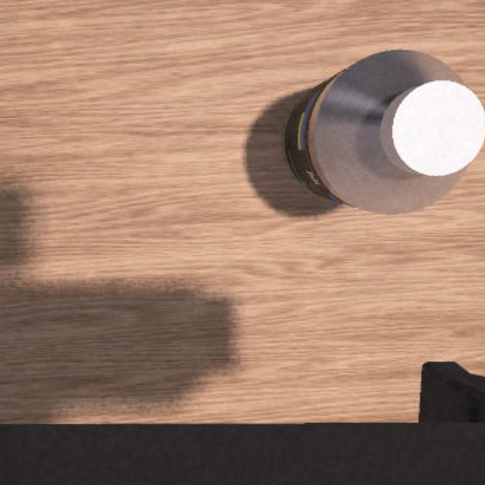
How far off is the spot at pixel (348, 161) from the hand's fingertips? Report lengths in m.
0.124

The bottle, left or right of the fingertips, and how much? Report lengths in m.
right by 0.066

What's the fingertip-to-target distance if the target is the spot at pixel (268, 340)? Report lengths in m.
0.211

